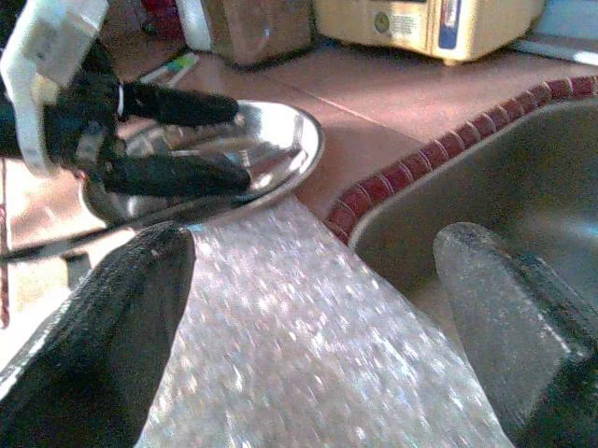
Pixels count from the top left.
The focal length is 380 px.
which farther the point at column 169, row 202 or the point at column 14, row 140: The point at column 169, row 202.
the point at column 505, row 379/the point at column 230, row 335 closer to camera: The point at column 505, row 379.
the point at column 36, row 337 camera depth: 6 centimeters.
